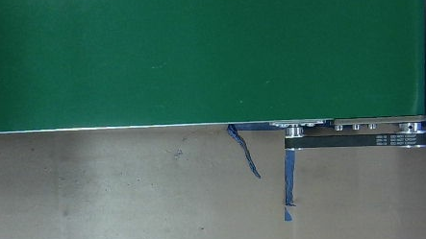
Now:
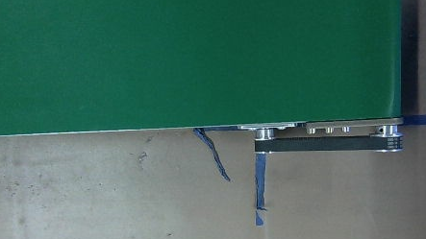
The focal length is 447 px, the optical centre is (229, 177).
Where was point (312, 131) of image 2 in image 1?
[339, 128]
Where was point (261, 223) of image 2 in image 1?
[289, 218]
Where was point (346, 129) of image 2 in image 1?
[372, 126]
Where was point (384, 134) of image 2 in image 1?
[408, 131]
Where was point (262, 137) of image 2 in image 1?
[291, 135]
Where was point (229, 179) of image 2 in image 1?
[259, 177]
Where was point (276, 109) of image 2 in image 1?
[304, 106]
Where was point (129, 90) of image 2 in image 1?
[170, 89]
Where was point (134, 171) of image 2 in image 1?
[170, 167]
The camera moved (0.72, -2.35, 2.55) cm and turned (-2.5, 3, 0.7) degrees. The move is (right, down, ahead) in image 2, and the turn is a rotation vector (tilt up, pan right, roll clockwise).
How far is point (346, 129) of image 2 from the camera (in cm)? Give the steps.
Match in image 1: (372, 126)
Lens distortion: small
Without the rotation = (372, 126) rotated by (2.5, -3, -0.7) degrees = (347, 105)
Disparity in y = 105 - 129 = -24 px
Pixels from centre = 105 - 177 = -72 px
Depth = (focal length · move down - pixels from centre · move ahead) / disparity = (447 · (-2.35) - (-72) · 2.55) / (-24) = (-1050.45 - (-183.6)) / (-24) = -866.85 / (-24) = 36.1 cm
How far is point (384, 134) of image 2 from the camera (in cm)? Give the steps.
Match in image 1: (408, 131)
Lens distortion: small
Without the rotation = (408, 131) rotated by (2.5, -3, -0.7) degrees = (382, 110)
Disparity in y = 110 - 134 = -24 px
Pixels from centre = 110 - 177 = -67 px
Depth = (focal length · move down - pixels from centre · move ahead) / disparity = (447 · (-2.35) - (-67) · 2.55) / (-24) = (-1050.45 - (-170.85)) / (-24) = -879.6 / (-24) = 36.6 cm
